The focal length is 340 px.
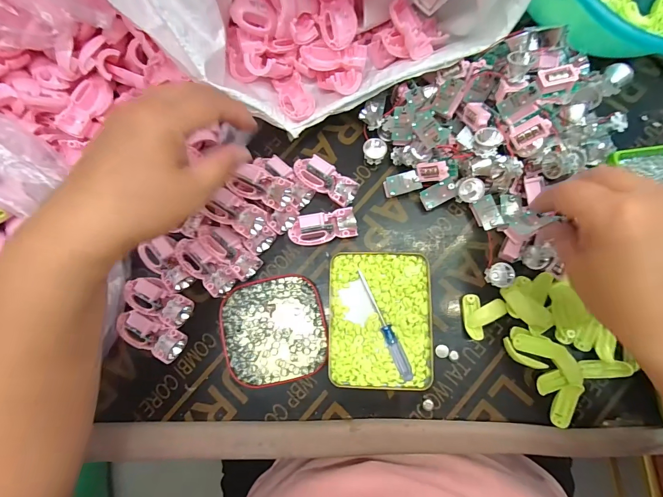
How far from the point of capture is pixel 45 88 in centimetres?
37.2

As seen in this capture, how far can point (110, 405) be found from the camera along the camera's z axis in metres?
0.33

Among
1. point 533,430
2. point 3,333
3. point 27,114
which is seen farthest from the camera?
point 27,114

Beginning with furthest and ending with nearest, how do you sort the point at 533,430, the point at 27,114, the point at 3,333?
the point at 27,114 → the point at 533,430 → the point at 3,333

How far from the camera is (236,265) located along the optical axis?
0.33 metres

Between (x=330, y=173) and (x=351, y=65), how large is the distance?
111 mm

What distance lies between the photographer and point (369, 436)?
312 mm

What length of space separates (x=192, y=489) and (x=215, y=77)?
4.023 ft

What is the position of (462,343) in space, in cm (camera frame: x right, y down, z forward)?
(12.6, 9.1, 33.1)

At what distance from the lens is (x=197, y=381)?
33.9cm

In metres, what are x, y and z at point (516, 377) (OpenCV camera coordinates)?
(0.174, 0.122, 0.324)

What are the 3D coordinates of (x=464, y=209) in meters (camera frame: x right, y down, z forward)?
(0.137, -0.040, 0.354)

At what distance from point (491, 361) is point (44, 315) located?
347mm

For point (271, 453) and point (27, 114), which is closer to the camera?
point (271, 453)

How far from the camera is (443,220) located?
0.35m

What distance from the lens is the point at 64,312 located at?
19.4 cm

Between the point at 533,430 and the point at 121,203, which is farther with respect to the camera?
the point at 533,430

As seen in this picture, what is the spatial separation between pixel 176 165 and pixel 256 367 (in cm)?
21.1

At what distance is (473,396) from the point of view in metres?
0.32

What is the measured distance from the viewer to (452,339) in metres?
0.33

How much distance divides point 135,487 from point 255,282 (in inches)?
40.86

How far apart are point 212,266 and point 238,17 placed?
0.801 ft

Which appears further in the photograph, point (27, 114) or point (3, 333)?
point (27, 114)
